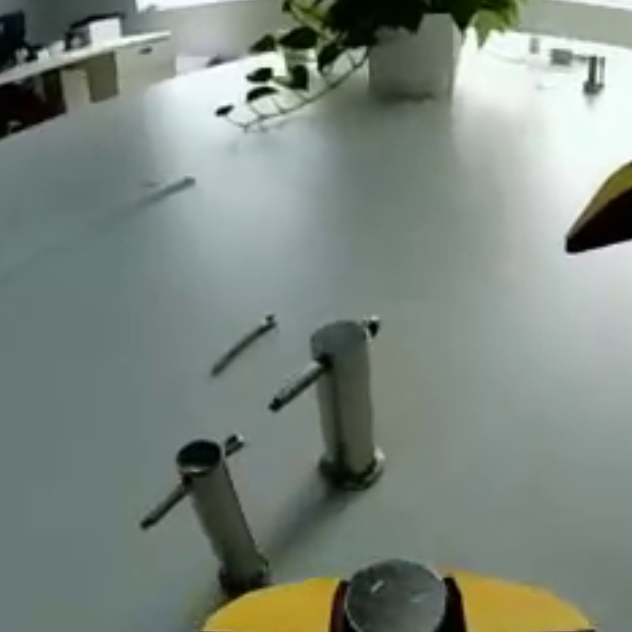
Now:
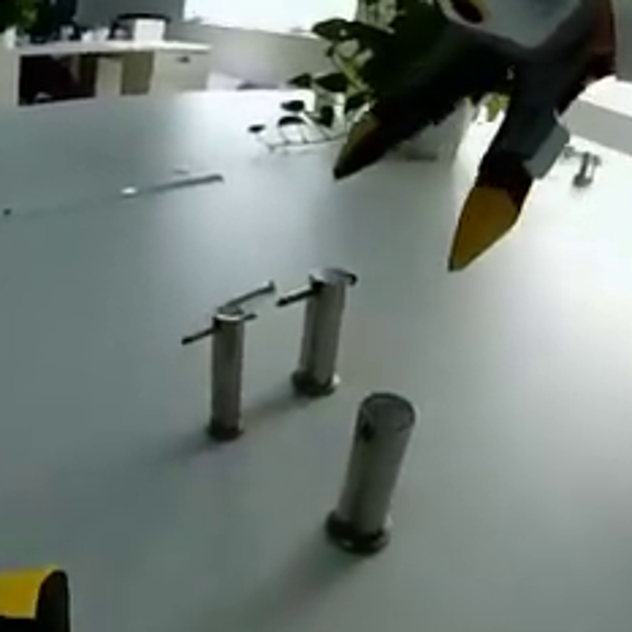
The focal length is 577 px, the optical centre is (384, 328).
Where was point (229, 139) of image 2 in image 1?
[196, 130]
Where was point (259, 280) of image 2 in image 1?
[258, 315]
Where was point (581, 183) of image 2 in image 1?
[593, 89]
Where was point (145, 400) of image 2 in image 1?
[138, 548]
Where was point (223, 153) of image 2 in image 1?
[192, 148]
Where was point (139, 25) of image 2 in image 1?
[94, 29]
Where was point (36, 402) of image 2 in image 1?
[11, 578]
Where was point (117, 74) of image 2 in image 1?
[83, 82]
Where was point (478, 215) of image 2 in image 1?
moved
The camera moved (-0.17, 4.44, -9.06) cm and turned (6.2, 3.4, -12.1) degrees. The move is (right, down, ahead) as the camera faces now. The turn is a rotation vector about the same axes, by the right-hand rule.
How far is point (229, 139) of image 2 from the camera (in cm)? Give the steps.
Same point in image 1: (196, 130)
Lens distortion: too large to triangulate
Depth ≈ 79.7 cm
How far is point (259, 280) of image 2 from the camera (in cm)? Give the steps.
Same point in image 1: (258, 315)
Lens distortion: small
Without the rotation = (258, 315) rotated by (-6.2, -3.4, 12.1) degrees = (221, 347)
Parallax in y = 347 - 280 = 67 px
Pixels from centre = 347 - 328 = 19 px
Depth = (focal length × move down - pixels from centre × move ahead) / parallax = (577 × 4.44 - 19 × (-9.06)) / 67 = (2561.88 - (-172.14)) / 67 = 2734.02 / 67 = 40.8 cm
